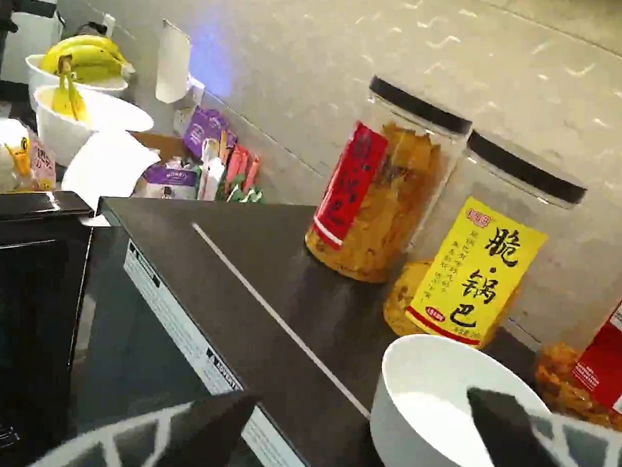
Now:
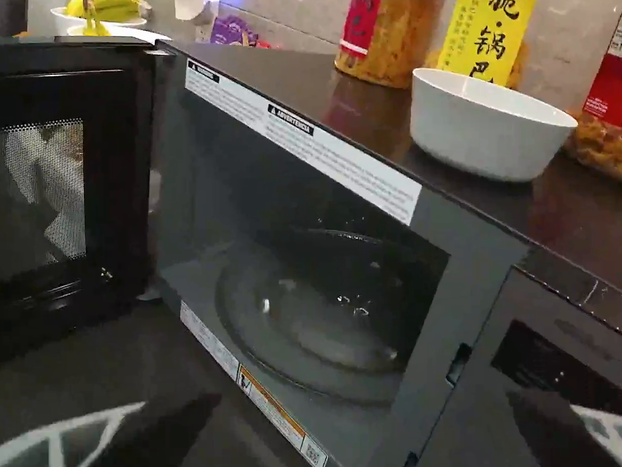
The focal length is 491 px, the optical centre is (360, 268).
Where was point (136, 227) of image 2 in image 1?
[54, 389]
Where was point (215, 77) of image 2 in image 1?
[155, 279]
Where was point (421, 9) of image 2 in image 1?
[410, 206]
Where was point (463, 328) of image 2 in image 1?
out of view
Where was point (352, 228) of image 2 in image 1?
hidden
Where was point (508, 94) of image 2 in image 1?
[490, 365]
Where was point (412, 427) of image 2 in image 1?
out of view
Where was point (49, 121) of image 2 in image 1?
out of view
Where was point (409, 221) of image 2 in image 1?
out of view
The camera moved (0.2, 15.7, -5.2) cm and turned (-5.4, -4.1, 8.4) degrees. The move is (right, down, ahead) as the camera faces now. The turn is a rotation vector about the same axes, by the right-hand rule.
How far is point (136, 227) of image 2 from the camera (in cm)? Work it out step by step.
Match in image 1: (54, 389)
Lens distortion: too large to triangulate
Depth ≈ 52.7 cm
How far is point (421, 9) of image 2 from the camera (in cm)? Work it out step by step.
Match in image 1: (410, 206)
Lens distortion: too large to triangulate
Depth ≈ 47.9 cm
